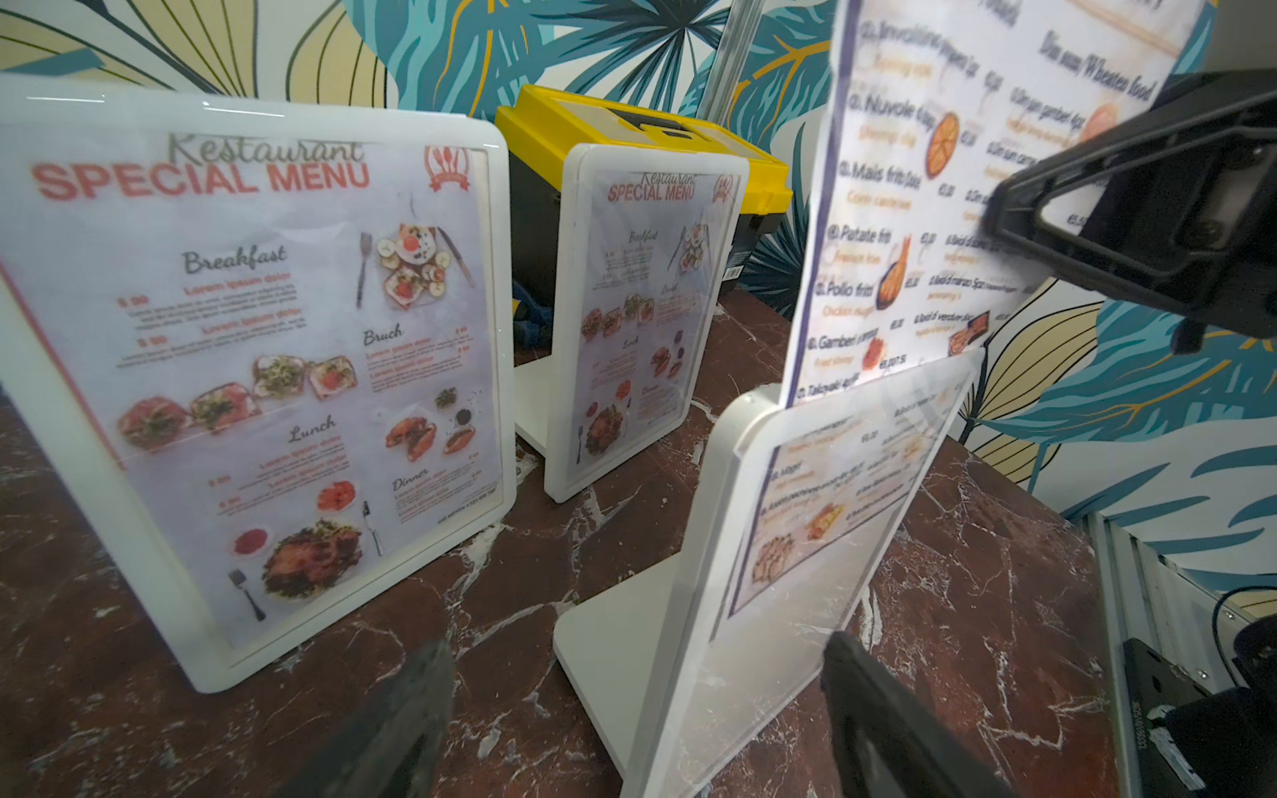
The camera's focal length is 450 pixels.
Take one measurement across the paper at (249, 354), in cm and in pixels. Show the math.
Real size ≈ 19.7 cm
Opposite edges: (239, 137), (263, 635)
Apparent size = √((263 - 239)² + (635 - 137)²) = 499 px
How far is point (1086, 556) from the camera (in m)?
0.502
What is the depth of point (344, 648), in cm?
23.0
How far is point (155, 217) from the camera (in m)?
0.132
